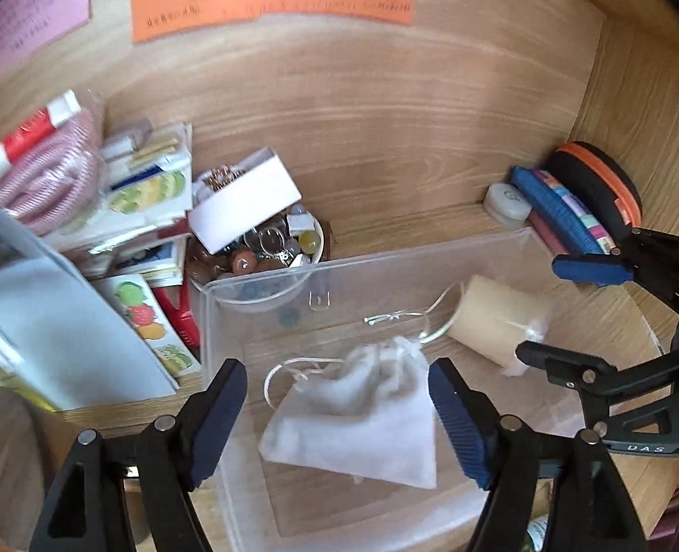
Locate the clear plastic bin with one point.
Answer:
[261,544]

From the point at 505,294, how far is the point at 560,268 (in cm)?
4.5

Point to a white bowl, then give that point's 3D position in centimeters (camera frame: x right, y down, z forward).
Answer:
(321, 236), at (-1.4, -3.0, 22.8)

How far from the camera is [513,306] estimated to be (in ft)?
0.588

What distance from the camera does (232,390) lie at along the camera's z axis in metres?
0.095

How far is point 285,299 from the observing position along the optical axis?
0.200m

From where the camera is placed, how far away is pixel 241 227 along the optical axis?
18.3cm

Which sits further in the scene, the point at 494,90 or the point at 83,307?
the point at 494,90

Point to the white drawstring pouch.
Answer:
[358,423]

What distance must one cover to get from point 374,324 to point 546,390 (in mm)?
169

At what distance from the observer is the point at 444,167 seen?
305mm

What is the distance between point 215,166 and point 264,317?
128 millimetres

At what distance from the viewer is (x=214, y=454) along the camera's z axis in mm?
71

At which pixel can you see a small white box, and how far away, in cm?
(242, 205), 17.5 cm

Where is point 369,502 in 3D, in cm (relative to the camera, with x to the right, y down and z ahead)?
(1.9, 14.6, 15.1)

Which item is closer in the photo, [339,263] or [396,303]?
[339,263]

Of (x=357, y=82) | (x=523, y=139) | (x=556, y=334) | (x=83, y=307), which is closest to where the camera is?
(x=83, y=307)

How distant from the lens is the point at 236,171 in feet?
0.676

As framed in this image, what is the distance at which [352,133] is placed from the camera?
9.50 inches

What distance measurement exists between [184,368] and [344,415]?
12.6 cm

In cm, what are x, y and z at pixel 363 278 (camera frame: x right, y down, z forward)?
(1.6, 0.2, 20.1)
